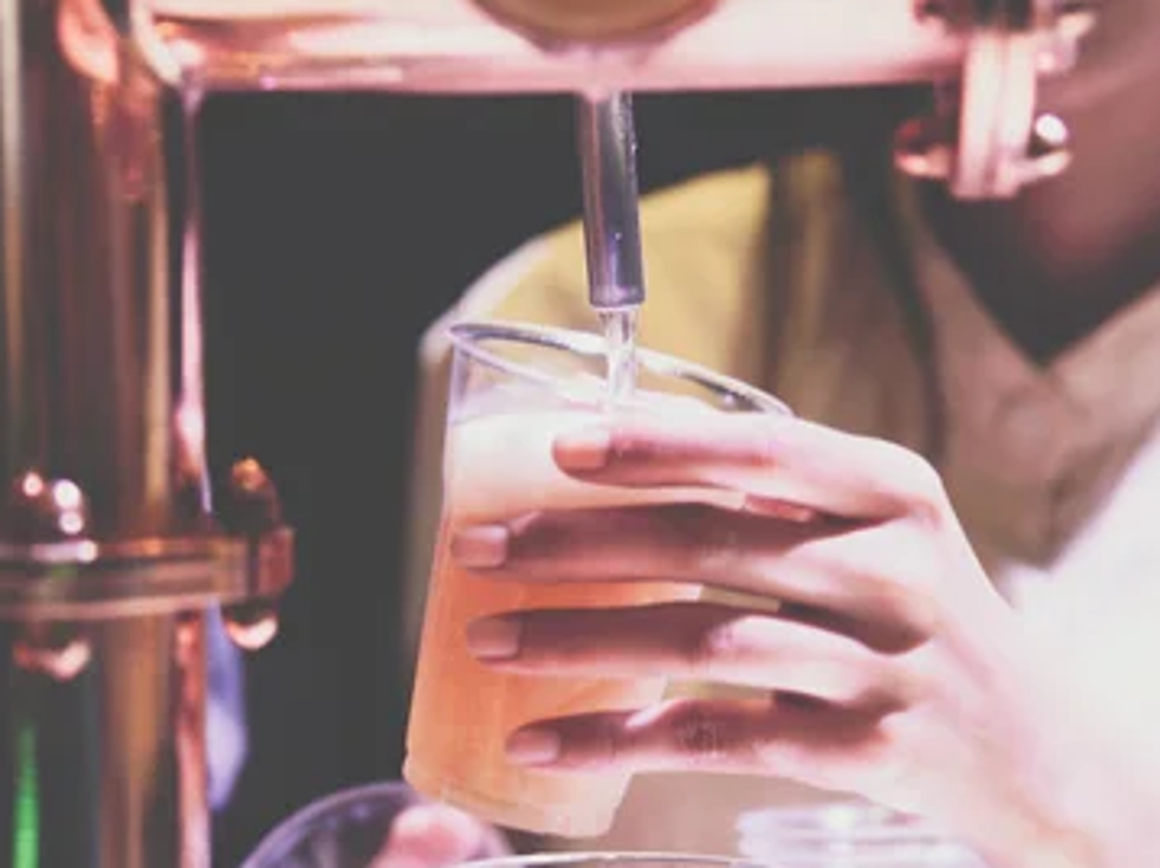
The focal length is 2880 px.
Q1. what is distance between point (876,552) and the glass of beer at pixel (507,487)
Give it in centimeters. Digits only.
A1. 8.9

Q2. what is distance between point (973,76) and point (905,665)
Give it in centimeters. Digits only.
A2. 19.7

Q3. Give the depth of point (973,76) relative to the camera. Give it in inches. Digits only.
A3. 19.7

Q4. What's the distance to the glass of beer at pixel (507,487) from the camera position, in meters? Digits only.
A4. 0.678

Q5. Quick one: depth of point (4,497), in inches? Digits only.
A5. 19.2

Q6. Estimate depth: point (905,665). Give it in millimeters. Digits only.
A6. 662

